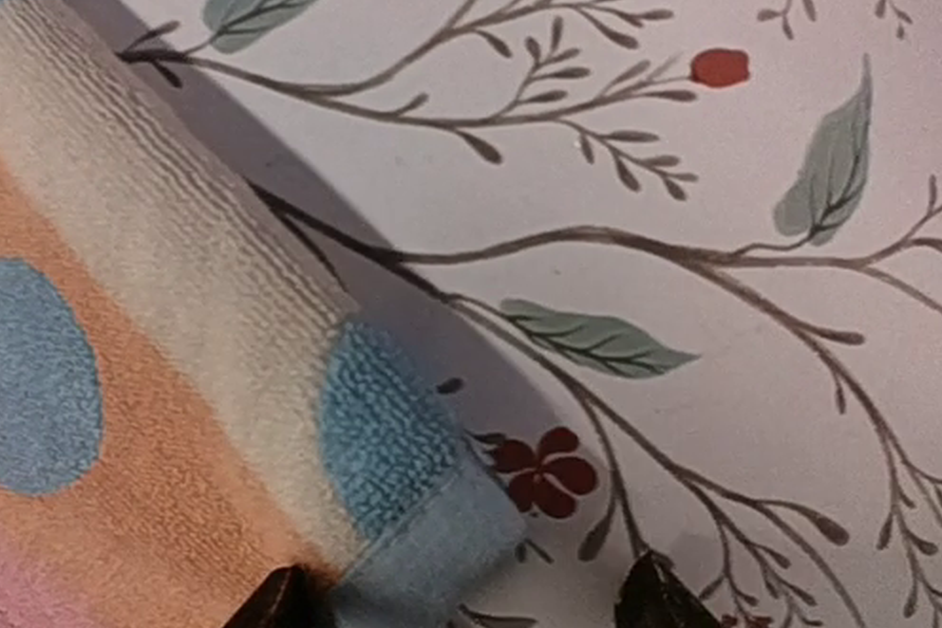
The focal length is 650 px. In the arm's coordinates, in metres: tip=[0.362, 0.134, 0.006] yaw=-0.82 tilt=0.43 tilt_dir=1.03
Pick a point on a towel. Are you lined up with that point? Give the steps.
Towel: pixel (128, 410)
Spot straight below the gripper: (467, 595)
Error right in the image ≈ -0.056 m
Error up in the image ≈ 0.029 m
Image right, in the arm's axes = (cos(yaw), sin(yaw)) = (cos(-0.82), sin(-0.82)) = (0.682, -0.731)
Image up, in the arm's axes = (-sin(yaw), cos(yaw)) = (0.731, 0.682)
Move = error right · image right + error up · image up = -0.056 · (0.682, -0.731) + 0.029 · (0.731, 0.682) = (-0.017, 0.061) m
Target = tip + move = (0.362, 0.134) + (-0.017, 0.061) = (0.345, 0.195) m
Length of the move = √((-0.017)² + 0.061²) = 0.063 m
Lined up (within 0.02 m)? 0.063 ≥ 0.02, so no
